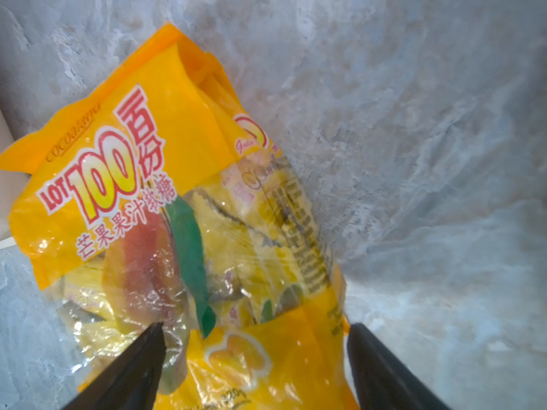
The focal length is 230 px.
Which way should you move, and how far in each direction, so you point directly at the yellow pack near (163, 225)? I need it in mm. Answer in JSON. Use signs: + is right and down.

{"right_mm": -38, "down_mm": -41}

